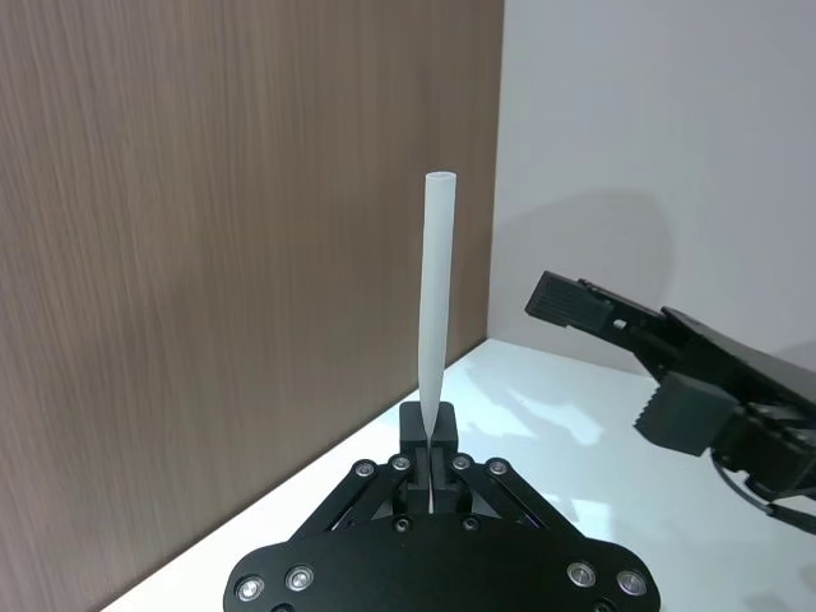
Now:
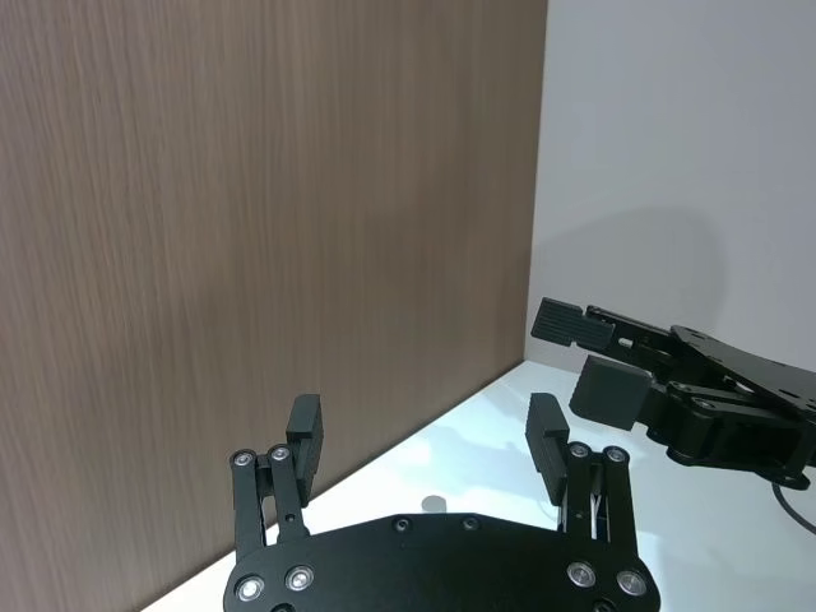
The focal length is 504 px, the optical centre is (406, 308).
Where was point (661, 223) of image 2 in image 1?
[614, 205]
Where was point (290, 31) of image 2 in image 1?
[250, 22]
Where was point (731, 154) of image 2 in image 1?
[679, 140]
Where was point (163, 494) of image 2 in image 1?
[141, 482]
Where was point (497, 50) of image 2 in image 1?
[457, 35]
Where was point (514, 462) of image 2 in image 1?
[478, 436]
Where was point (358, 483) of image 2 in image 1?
[331, 462]
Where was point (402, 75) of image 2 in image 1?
[363, 64]
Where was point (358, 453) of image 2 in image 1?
[330, 433]
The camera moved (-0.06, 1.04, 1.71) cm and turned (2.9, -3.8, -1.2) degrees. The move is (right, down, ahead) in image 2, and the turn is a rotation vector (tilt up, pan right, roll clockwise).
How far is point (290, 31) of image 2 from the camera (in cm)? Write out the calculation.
Match in image 1: (250, 22)
Lens distortion: small
Without the rotation = (250, 22) rotated by (-2.9, 3.8, 1.2) degrees = (295, 57)
Shift in y = 57 - 31 = 26 px
Pixels from centre = 57 - 308 = -251 px
Depth = (focal length * move down - pixels from centre * move ahead) / shift = (504 * 1.04 - (-251) * 1.71) / 26 = (524.16 - (-429.21)) / 26 = 953.37 / 26 = 36.7 cm
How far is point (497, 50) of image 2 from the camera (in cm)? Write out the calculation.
Match in image 1: (457, 35)
Lens distortion: small
Without the rotation = (457, 35) rotated by (-2.9, 3.8, 1.2) degrees = (495, 66)
Shift in y = 66 - 50 = 16 px
Pixels from centre = 66 - 308 = -242 px
Depth = (focal length * move down - pixels from centre * move ahead) / shift = (504 * 1.04 - (-242) * 1.71) / 16 = (524.16 - (-413.82)) / 16 = 937.98 / 16 = 58.6 cm
